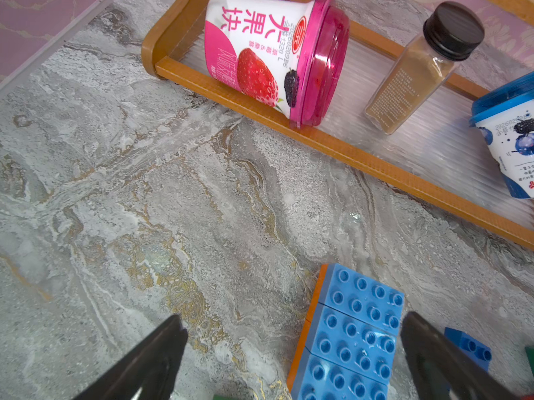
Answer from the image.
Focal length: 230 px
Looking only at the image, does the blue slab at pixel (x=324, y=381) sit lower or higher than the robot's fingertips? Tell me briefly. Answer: The blue slab at pixel (x=324, y=381) is lower in the image.
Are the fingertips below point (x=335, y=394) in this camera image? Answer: No.
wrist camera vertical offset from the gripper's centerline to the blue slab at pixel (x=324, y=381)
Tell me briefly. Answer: 88 millimeters down relative to the gripper axis.
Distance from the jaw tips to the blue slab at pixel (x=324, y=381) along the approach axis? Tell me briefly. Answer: 22 millimeters.
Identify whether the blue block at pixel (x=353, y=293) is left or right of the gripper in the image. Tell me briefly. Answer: Right for the blue block at pixel (x=353, y=293).
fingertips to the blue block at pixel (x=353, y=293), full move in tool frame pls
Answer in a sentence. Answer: Move the gripper 47 millimeters right, 57 millimeters down and 64 millimeters forward.
